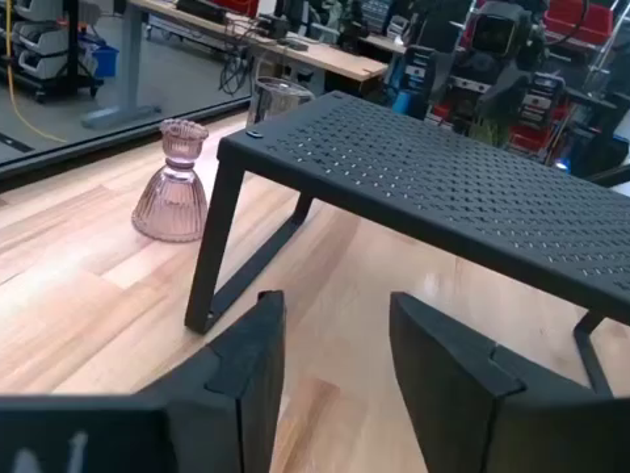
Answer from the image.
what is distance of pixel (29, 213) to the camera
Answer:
33.6cm
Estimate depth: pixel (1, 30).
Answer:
254.9cm
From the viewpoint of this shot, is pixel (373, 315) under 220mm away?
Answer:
Nope
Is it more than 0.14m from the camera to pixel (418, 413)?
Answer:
Nope
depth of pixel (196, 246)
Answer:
36.5cm
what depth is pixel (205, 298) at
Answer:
26.4cm
